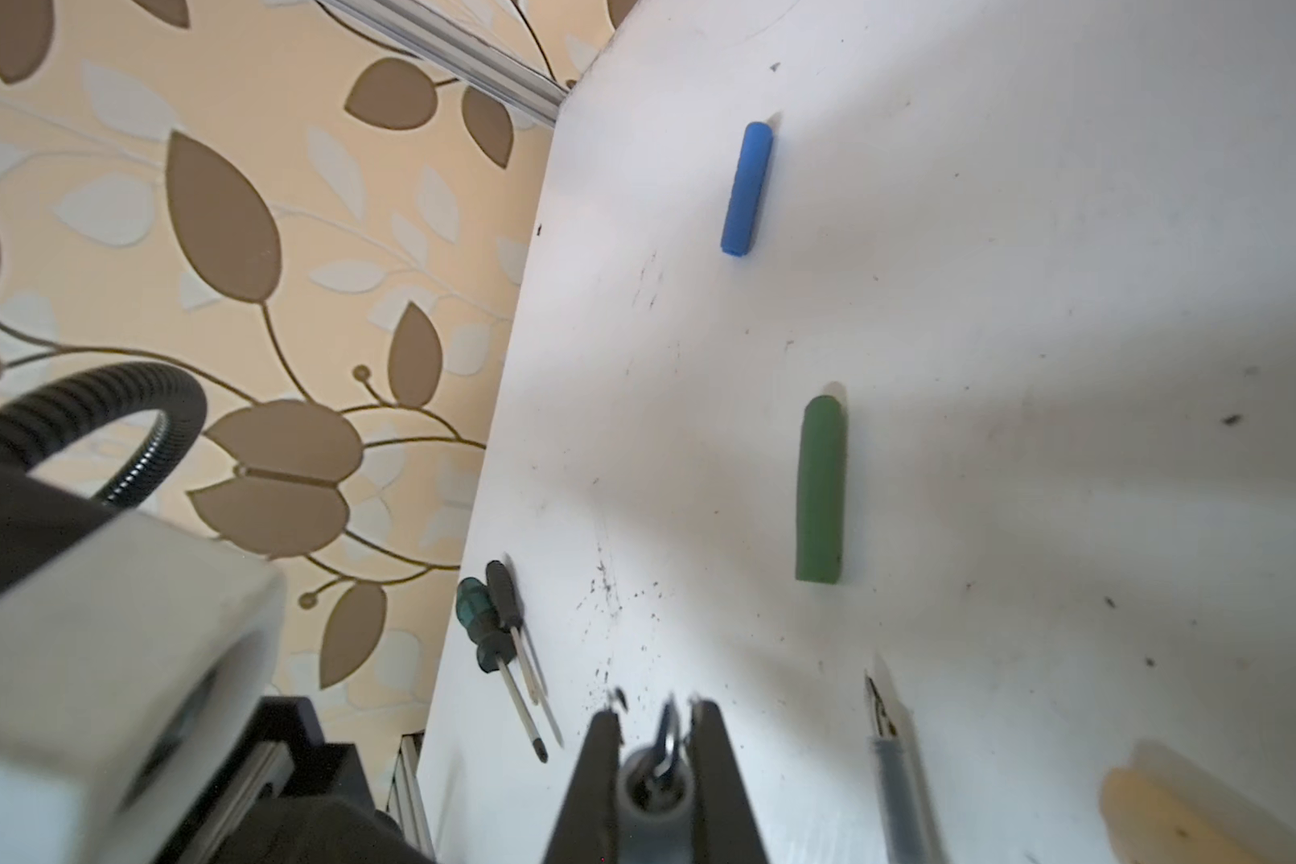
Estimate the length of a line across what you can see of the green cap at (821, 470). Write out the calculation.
True span ≈ 5.9 cm
Opposite edges: (817, 582), (825, 394)
Span in the image = sqrt((825 - 817)^2 + (582 - 394)^2) = 188 px
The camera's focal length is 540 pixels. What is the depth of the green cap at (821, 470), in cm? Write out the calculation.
Depth = focal length * true span / span in the image = 540 * 5.9 / 188 = 16.9 cm
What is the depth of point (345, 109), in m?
0.576
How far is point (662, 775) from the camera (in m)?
0.074
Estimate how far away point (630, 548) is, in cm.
28.9
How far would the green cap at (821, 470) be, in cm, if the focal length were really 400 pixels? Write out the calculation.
Depth = focal length * true span / span in the image = 400 * 5.9 / 188 = 12.6 cm
